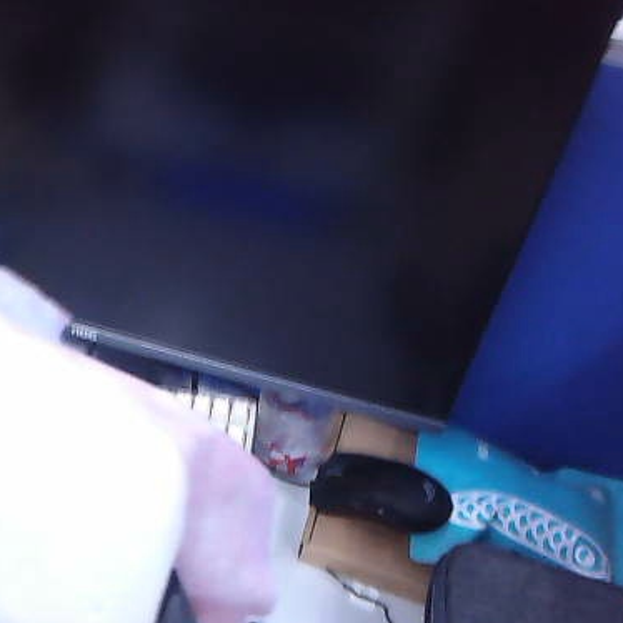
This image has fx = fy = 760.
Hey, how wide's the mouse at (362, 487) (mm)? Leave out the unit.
54

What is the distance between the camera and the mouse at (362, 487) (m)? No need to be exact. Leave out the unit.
0.68

